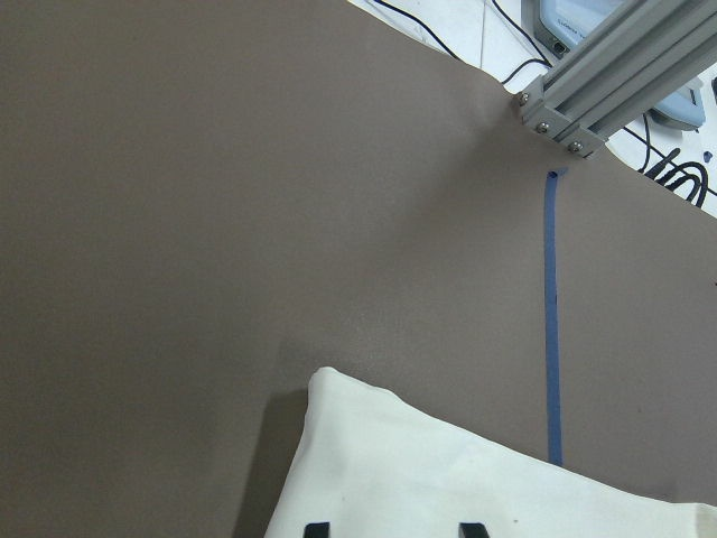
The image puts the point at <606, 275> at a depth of 37.1 centimeters.
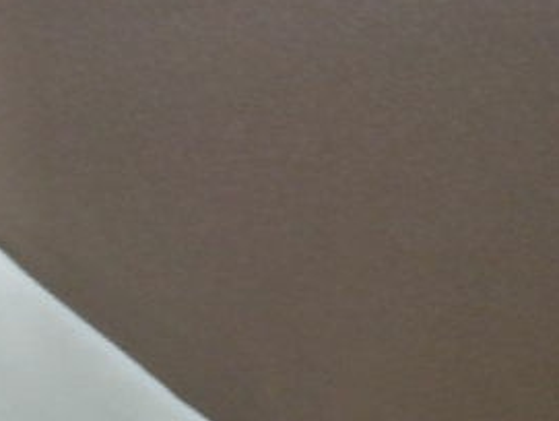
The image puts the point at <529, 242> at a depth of 16.2 centimeters.
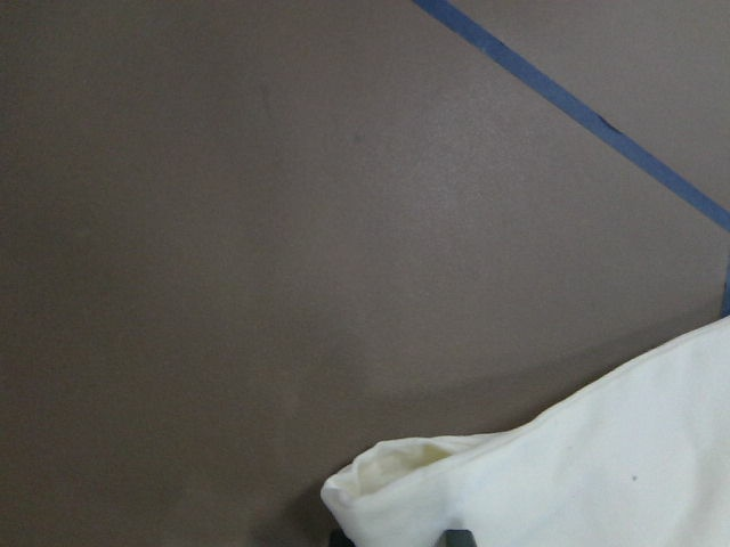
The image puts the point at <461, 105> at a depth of 20.3 centimeters.
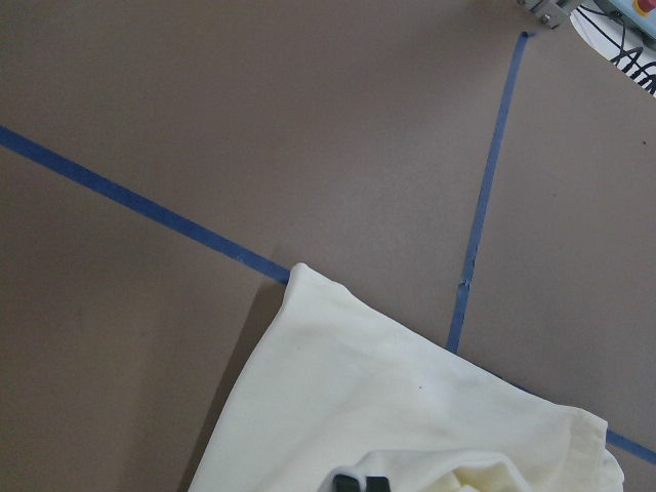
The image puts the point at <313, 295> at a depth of 31.2 centimeters.
